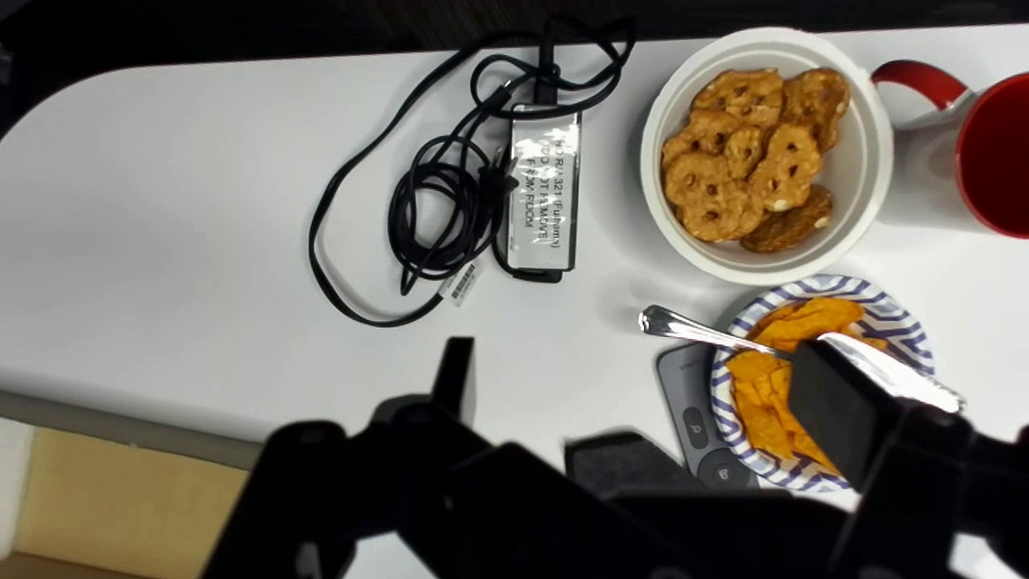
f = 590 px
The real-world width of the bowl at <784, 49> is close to 153 millimetres.
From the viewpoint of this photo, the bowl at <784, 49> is 364 millimetres away.
